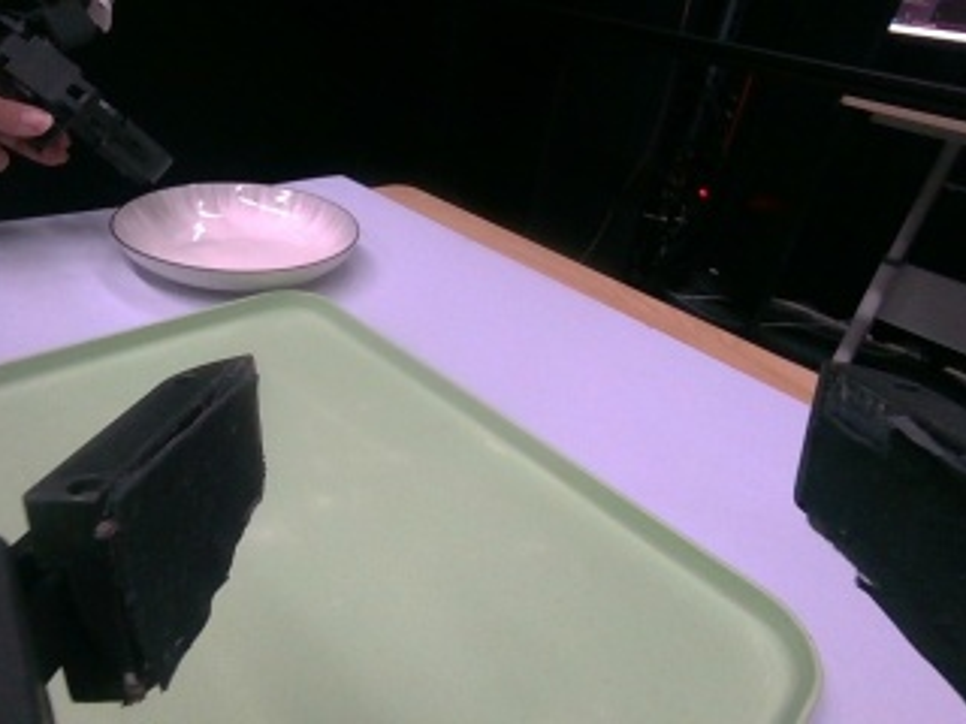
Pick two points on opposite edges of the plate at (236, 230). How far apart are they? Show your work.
True size ≈ 17.9 cm
Opposite edges: (113, 238), (357, 238)
Apparent size = 357 - 113 = 244 px
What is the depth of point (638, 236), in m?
1.907
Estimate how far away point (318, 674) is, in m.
0.238
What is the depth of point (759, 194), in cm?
192.4
